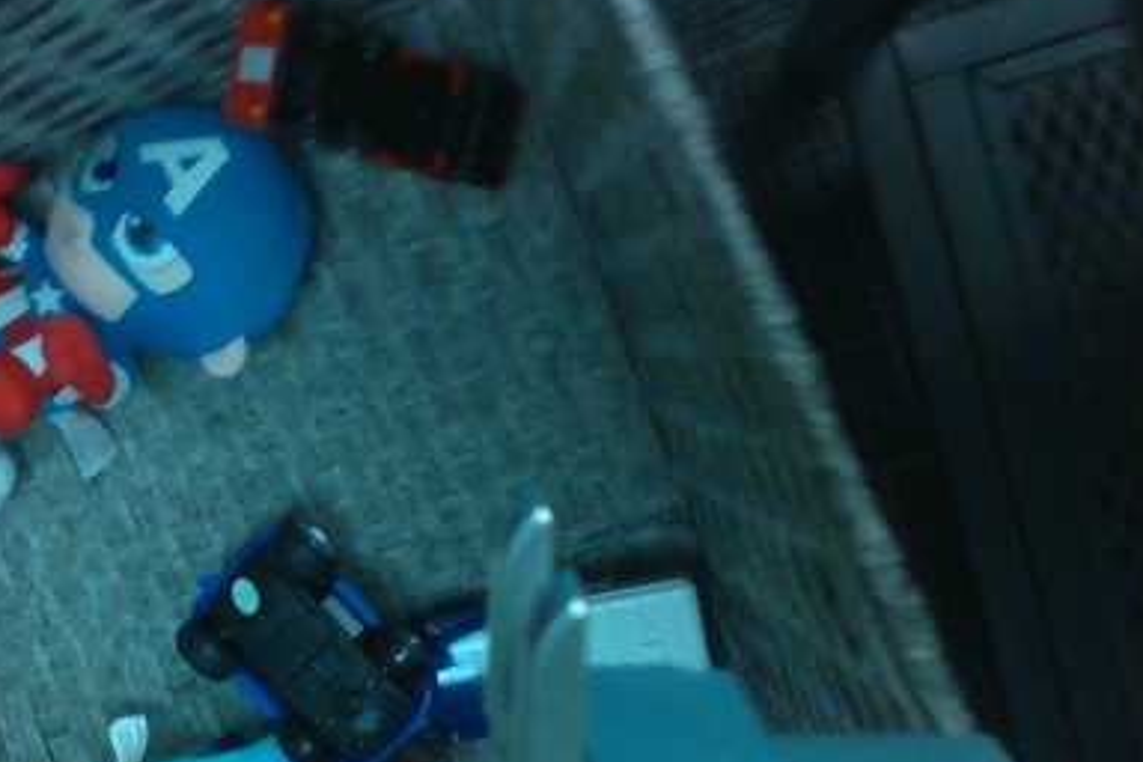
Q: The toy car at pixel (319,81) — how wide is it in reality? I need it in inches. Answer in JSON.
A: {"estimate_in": 1.5}
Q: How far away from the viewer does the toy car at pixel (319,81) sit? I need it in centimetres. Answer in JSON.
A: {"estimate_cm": 61.0}
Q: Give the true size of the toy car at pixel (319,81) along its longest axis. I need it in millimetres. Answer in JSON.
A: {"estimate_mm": 105}
